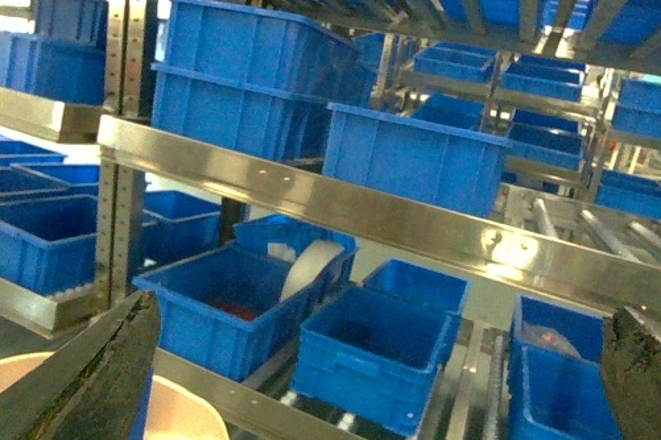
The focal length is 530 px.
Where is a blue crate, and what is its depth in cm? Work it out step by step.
Location: (362, 378)
Endpoints: (300, 336), (434, 376)
Size in the image = sqrt((434 - 300)**2 + (376 - 336)**2) = 140 px
Real size ~ 33.6 cm
Distance from the camera = focal length * real size / size in the image = 530 * 33.6 / 140 = 127.2 cm
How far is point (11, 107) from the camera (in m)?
1.397
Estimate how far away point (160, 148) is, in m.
1.234
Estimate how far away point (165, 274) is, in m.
1.471
